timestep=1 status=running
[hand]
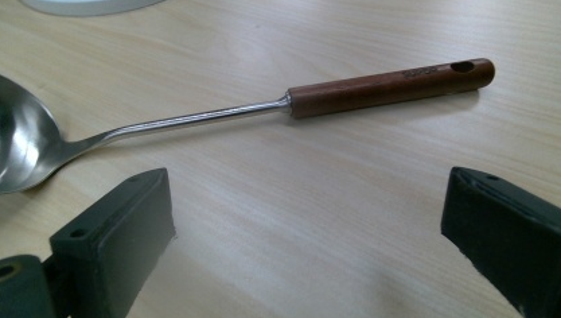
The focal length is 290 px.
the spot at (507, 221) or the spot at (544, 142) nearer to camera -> The spot at (507, 221).
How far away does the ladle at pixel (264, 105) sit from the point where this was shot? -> 17.1 centimeters.
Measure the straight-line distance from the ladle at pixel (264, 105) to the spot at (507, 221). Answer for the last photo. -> 12.8 centimeters.
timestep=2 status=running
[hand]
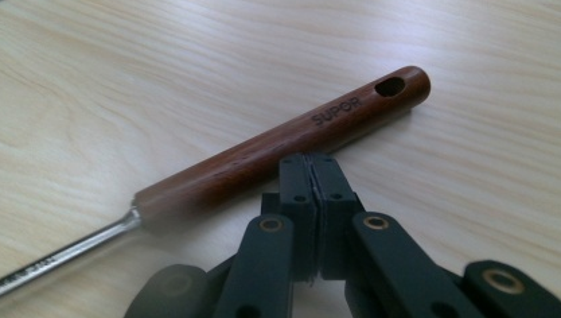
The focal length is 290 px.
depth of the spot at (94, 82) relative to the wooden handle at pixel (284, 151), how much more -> 3.9 centimeters.
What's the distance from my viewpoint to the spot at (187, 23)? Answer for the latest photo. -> 15.4 centimeters.
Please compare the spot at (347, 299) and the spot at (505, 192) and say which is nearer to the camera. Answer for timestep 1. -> The spot at (505, 192).
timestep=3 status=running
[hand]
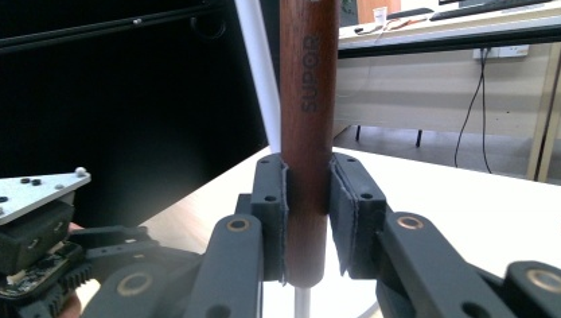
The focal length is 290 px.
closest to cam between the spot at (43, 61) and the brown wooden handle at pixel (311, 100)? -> The brown wooden handle at pixel (311, 100).
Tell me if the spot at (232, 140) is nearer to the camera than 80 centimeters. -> No.
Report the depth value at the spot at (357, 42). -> 134.1 centimeters.
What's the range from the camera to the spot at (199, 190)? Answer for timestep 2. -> 8.6 centimeters.
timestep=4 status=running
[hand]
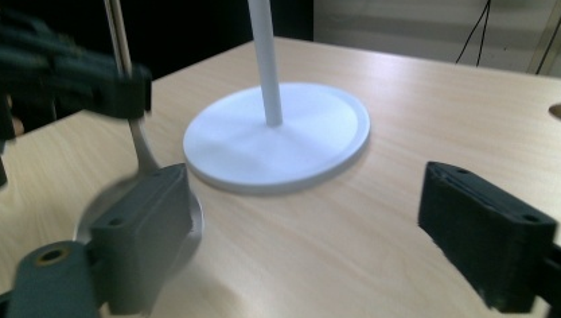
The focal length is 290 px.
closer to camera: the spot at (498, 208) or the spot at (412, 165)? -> The spot at (498, 208).
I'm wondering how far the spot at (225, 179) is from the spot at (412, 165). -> 16.9 centimeters.
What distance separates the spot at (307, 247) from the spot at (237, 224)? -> 6.1 centimeters.
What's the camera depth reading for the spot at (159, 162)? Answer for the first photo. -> 15.9 centimeters.
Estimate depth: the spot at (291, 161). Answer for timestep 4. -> 27.4 centimeters.
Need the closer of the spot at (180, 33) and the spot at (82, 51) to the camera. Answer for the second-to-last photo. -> The spot at (82, 51).
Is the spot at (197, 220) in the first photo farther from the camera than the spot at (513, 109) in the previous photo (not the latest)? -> No.
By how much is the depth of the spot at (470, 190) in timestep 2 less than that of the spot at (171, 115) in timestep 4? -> 28.7 centimeters.
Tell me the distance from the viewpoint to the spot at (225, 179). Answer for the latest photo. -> 26.4 centimeters.
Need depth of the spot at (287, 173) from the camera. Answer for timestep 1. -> 15.2 centimeters.
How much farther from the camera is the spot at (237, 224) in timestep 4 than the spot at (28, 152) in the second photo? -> 12.0 centimeters.
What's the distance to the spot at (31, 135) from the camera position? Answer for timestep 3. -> 81.3 centimeters.
